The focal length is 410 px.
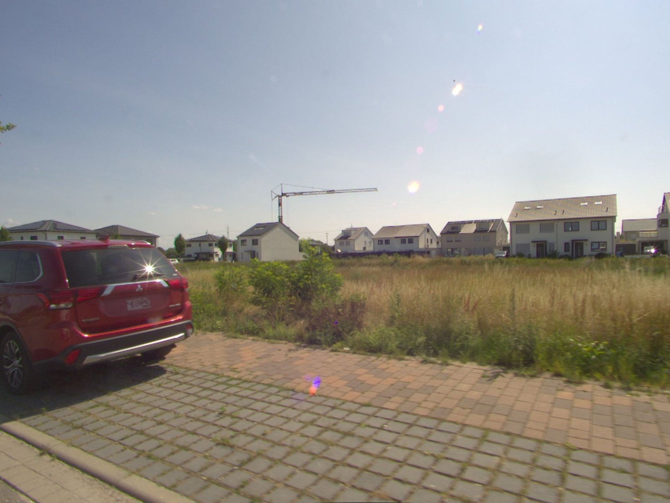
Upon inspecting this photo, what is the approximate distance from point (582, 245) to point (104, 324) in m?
64.5

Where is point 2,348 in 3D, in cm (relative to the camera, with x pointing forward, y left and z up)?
(486, 373, -106)

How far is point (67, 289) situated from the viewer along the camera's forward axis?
4423 mm

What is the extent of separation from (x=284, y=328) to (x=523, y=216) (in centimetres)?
6283

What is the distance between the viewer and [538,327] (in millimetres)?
4937

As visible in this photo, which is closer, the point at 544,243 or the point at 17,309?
the point at 17,309

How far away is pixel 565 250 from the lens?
190 ft

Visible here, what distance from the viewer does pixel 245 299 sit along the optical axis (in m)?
10.7

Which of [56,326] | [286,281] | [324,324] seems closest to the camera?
[56,326]

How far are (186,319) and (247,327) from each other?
2.19m

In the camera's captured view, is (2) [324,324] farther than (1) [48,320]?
Yes

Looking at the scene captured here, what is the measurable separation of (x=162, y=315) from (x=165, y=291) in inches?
10.8

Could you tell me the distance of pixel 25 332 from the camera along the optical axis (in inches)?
178

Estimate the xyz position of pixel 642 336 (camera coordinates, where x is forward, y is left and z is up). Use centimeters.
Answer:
(456, -360, -95)

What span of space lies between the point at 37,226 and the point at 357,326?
262ft

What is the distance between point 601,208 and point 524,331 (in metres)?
62.7

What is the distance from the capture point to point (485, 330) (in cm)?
605

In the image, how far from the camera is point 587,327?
17.9 ft

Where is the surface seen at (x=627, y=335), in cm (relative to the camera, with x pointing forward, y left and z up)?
(468, -350, -96)

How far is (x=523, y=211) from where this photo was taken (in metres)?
63.8

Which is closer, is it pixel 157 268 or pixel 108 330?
pixel 108 330

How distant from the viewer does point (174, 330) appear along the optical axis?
17.1 feet

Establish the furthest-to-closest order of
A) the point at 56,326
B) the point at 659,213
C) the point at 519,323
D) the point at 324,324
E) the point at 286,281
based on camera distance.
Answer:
the point at 659,213, the point at 286,281, the point at 324,324, the point at 519,323, the point at 56,326
